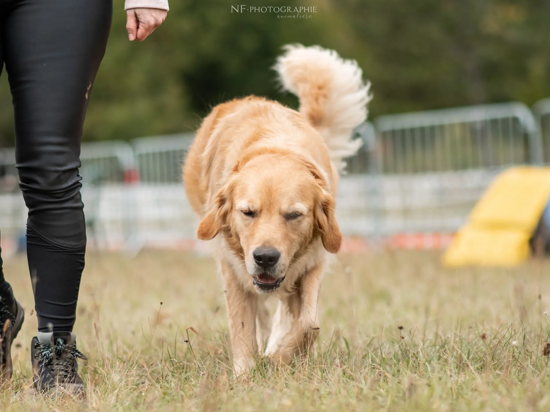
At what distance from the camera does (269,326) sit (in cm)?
745

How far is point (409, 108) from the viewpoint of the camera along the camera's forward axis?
63.7 m

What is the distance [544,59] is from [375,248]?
40199 millimetres

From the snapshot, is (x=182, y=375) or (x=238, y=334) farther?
(x=238, y=334)

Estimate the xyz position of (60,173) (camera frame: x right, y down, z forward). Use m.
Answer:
(-0.74, -0.11, 4.81)

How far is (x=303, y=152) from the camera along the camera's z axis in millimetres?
6301

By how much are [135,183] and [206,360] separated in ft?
56.6

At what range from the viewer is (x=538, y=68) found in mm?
55662

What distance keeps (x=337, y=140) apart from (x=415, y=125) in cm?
1251

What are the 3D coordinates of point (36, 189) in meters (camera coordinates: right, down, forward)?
(-0.83, -0.06, 4.82)

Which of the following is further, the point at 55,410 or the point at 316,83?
the point at 316,83

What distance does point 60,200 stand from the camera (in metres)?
4.87

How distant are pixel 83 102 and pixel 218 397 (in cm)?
126

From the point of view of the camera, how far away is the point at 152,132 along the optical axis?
56184 mm

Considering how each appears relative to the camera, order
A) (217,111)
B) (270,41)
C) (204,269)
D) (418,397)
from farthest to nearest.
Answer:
(270,41)
(204,269)
(217,111)
(418,397)

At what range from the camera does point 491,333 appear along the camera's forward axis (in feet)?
19.1

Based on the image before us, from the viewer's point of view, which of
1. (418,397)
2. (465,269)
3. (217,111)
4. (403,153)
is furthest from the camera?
(403,153)

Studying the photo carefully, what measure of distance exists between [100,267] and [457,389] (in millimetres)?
11637

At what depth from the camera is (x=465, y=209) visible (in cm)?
1947

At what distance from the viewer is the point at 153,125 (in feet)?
185

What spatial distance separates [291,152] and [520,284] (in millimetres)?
1445

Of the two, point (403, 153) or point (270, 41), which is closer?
point (403, 153)

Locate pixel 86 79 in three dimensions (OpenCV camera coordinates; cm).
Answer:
(-67, -45, 493)
